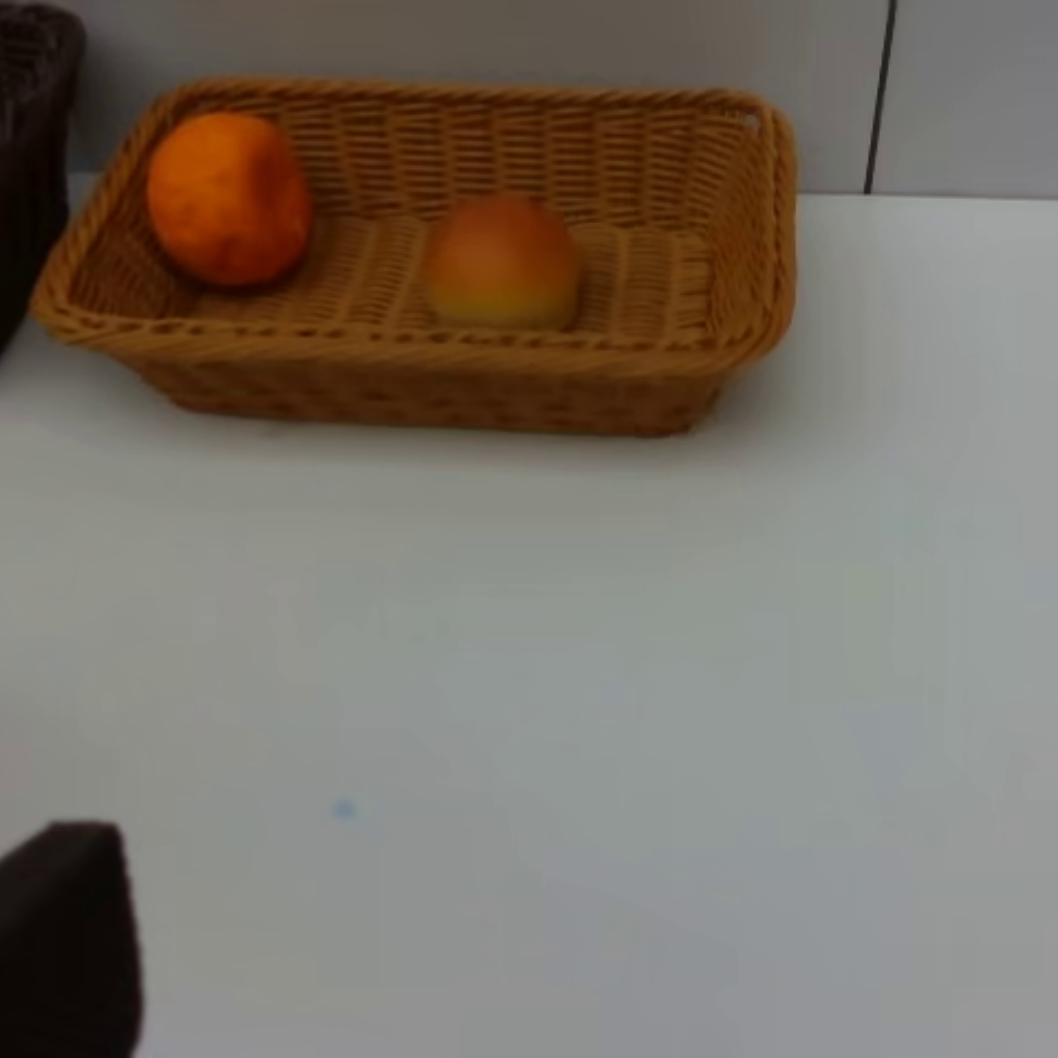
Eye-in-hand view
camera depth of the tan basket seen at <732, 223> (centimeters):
59.3
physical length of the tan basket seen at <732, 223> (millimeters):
294
